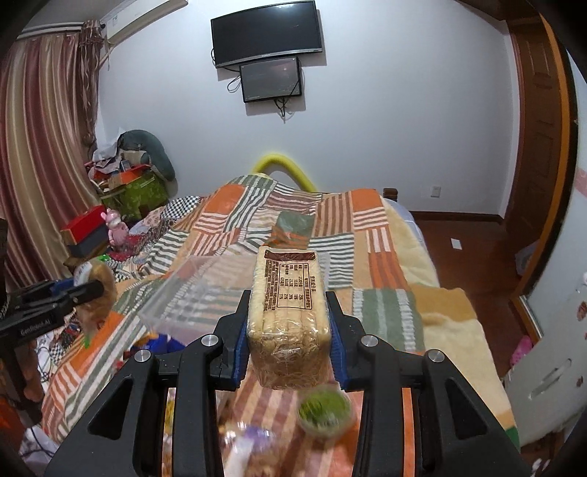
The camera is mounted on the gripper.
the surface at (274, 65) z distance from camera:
1126 mm
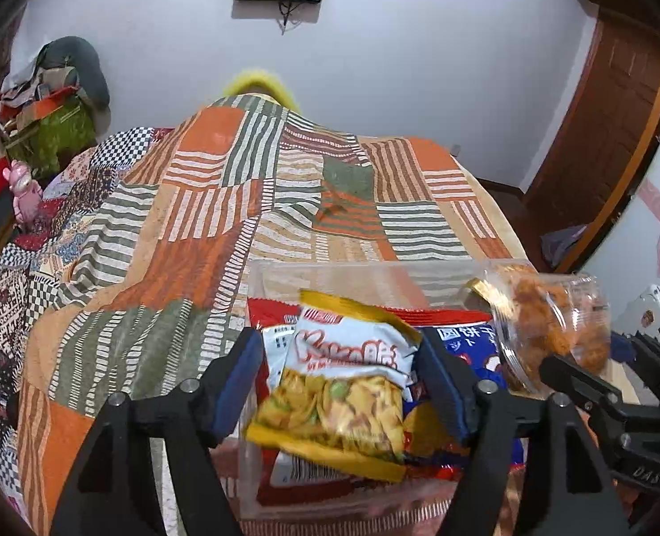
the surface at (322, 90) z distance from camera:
1206 mm
